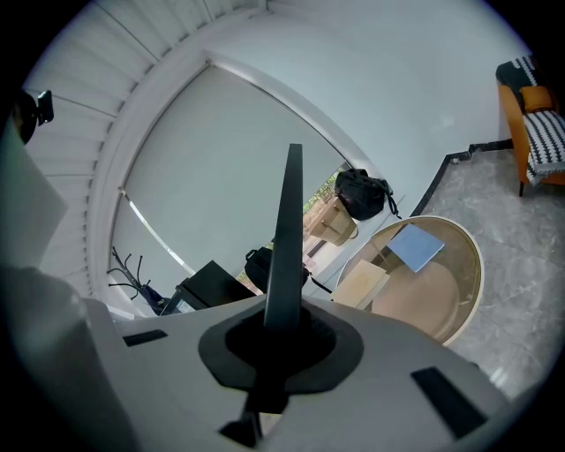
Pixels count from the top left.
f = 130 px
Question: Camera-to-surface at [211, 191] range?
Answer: 109.1 cm.

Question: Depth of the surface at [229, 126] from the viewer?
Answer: 98.9 cm.

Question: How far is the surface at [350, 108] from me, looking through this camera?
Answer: 76.5 cm.

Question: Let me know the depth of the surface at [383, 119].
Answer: 77.3 cm.

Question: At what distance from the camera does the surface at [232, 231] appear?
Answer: 116.4 cm.

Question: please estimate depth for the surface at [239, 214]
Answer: 113.8 cm.

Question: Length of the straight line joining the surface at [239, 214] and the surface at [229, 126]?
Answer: 81.3 cm.

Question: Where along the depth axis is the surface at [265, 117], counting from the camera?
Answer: 98.6 cm.

